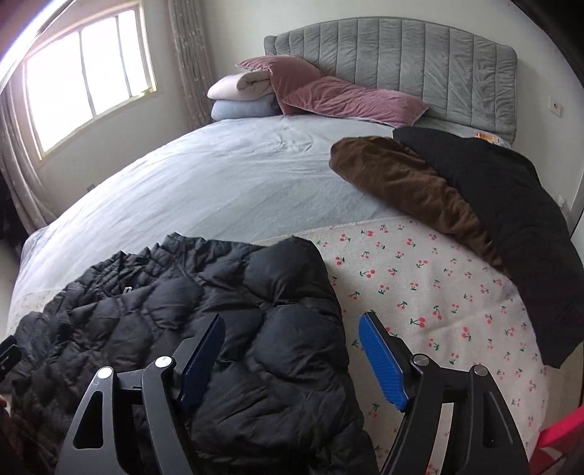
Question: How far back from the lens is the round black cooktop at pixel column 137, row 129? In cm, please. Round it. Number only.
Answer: no round black cooktop in view

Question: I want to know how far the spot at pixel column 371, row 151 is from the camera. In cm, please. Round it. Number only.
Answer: 33

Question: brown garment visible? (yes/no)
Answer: yes

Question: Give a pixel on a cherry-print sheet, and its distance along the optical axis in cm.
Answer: column 420, row 278, 23 centimetres

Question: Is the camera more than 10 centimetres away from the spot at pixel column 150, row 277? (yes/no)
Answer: yes

